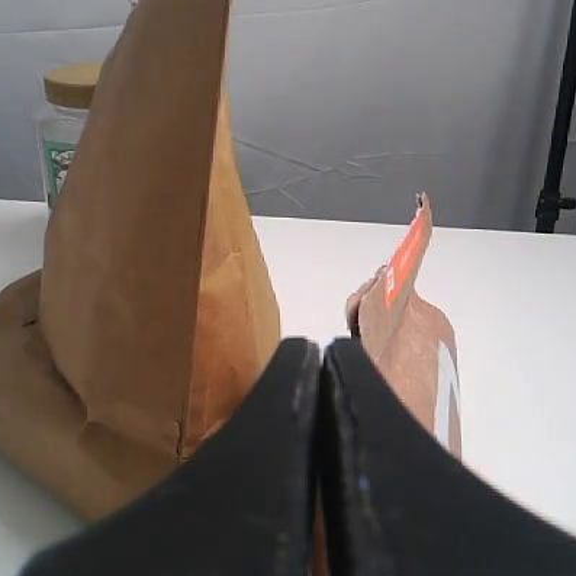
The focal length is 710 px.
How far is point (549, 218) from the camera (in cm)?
90.4
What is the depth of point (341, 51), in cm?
88.6
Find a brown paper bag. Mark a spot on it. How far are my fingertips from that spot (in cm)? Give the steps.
Where the fingertips would meet: pixel (319, 427), depth: about 12.0 cm
Brown paper bag: pixel (113, 357), depth: about 32.7 cm
Ahead = object depth - fingertip depth = 32.7 - 12.0 = 20.7 cm
Right of the fingertips: about -9.1 cm
Down from the fingertips: about 2.6 cm
Total distance = sqrt(ahead^2 + right^2 + down^2) = sqrt(20.7^2 + (-9.1)^2 + 2.6^2) = 22.8 cm
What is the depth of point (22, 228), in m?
0.671
